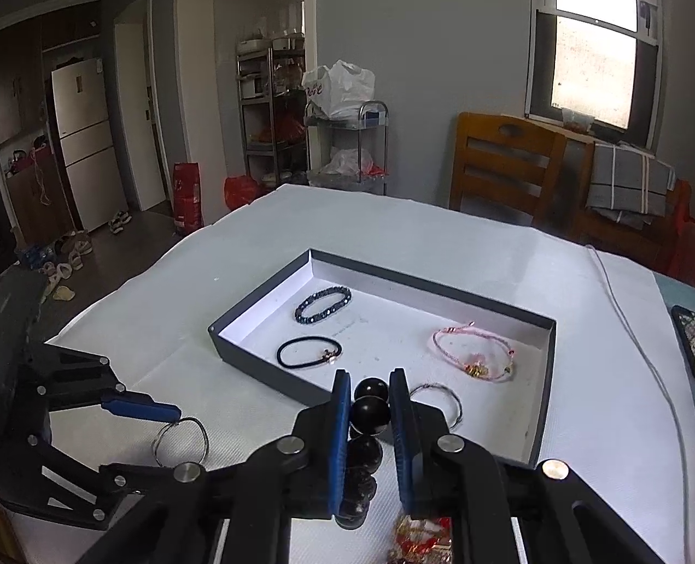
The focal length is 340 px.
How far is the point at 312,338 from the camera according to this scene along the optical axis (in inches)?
13.14

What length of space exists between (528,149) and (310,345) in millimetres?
1078

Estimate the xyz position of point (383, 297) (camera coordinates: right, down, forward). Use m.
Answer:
(0.041, 0.017, 0.384)

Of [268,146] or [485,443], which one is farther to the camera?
[268,146]

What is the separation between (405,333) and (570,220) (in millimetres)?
1027

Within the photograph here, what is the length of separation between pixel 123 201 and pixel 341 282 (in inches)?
134.70

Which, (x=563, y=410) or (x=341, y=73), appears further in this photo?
(x=341, y=73)

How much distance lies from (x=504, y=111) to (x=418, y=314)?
3.546ft

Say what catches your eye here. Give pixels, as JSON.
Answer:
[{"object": "black bead bracelet", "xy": [371, 414]}, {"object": "bangle", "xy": [205, 436]}, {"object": "cable", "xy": [642, 352]}]

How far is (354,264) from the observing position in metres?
0.39

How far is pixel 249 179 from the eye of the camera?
2.50 metres

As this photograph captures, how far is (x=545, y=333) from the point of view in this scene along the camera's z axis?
11.60 inches

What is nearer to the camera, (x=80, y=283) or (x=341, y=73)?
(x=341, y=73)

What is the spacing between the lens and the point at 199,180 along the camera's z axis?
6.979ft

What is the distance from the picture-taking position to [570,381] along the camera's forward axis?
0.27m

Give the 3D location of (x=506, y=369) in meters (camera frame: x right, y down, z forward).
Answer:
(0.150, 0.082, 0.284)

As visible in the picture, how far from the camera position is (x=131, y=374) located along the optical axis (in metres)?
0.30

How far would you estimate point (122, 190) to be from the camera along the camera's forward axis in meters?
2.76
